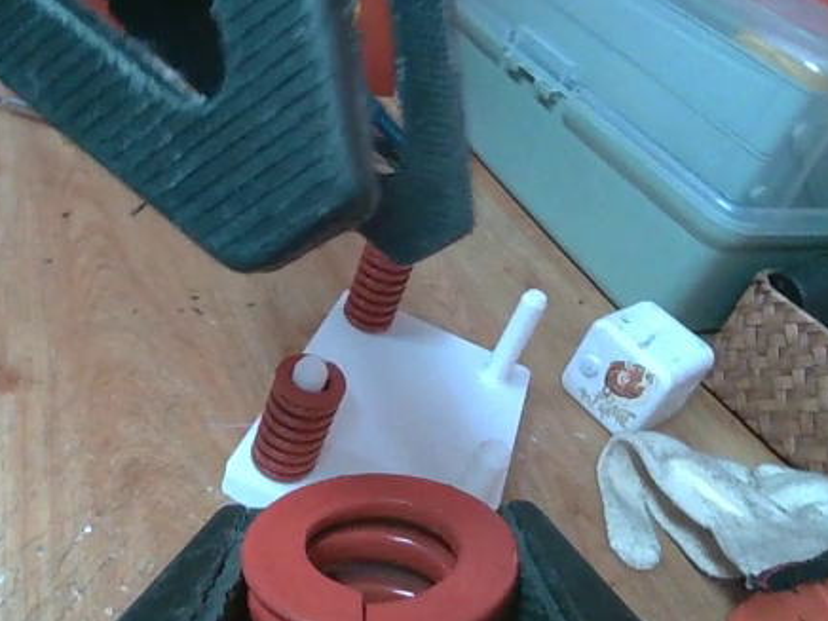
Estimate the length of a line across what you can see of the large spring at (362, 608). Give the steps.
Real size ~ 2.6 cm
Edge pixels: (249, 607), (511, 610)
Size in pixels = sqrt((511 - 249)**2 + (610 - 607)**2) = 262 px
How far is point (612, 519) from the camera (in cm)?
37.2
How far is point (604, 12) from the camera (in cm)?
53.4
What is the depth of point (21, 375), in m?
0.34
